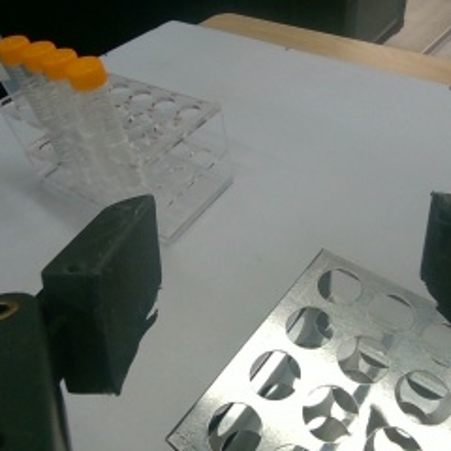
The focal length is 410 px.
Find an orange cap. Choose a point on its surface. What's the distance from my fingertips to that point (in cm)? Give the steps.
Where the fingertips would meet: pixel (295, 249), depth ≈ 11.2 cm
Orange cap: pixel (87, 74), depth ≈ 22.5 cm
Ahead = object depth − fingertip depth = 22.5 − 11.2 = 11.3 cm
Right of the fingertips ≈ -10.6 cm
Down from the fingertips ≈ -9.0 cm
Straight-line distance = √(ahead² + right² + down²) = √(11.3² + (-10.6)² + (-9.0)²) = 17.9 cm
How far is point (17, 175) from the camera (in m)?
0.363
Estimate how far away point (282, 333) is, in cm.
16.0
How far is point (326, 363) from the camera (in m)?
0.150
